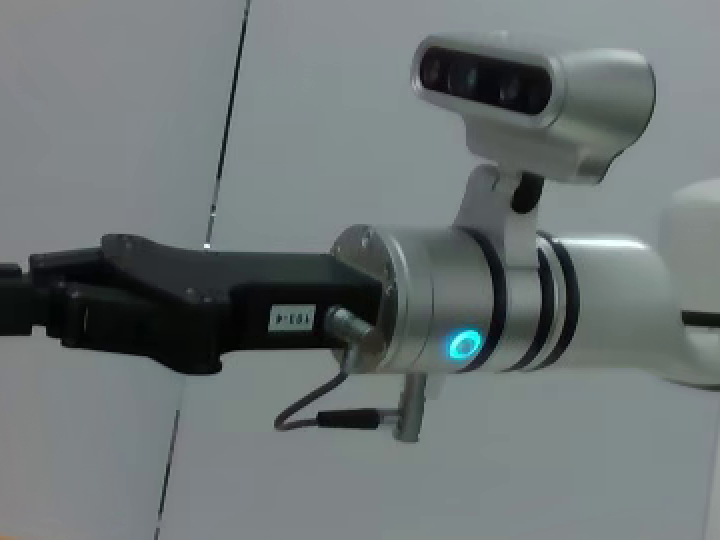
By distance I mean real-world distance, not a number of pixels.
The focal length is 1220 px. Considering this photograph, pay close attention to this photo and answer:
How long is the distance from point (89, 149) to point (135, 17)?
0.108 meters

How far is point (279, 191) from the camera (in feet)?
3.178

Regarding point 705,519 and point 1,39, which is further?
point 705,519

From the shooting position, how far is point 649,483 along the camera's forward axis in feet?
2.786

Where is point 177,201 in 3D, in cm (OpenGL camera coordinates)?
(-14.2, 5.4, -94.1)

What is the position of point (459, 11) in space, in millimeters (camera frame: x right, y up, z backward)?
(74, 196, -952)

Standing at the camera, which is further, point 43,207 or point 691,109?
point 691,109

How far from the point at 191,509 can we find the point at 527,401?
0.274m

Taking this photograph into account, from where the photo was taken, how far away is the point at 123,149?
872 mm

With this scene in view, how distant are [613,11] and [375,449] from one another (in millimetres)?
360

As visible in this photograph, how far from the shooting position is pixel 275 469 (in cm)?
92.7

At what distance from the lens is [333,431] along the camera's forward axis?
3.013 ft

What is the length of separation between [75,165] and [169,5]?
0.164 meters

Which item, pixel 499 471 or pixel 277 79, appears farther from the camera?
pixel 277 79

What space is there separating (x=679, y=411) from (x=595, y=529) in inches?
3.88

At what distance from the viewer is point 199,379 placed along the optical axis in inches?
37.70

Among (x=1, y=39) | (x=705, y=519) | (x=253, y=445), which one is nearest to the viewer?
(x=1, y=39)

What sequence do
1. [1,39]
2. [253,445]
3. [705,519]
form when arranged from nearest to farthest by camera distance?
[1,39] < [705,519] < [253,445]

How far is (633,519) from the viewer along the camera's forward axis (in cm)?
84.8

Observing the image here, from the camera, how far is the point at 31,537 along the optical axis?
806mm

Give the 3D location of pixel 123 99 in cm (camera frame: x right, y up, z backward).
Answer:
(-16.9, 12.3, -86.8)

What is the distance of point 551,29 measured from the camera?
3.047 feet

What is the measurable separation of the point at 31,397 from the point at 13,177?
0.485ft
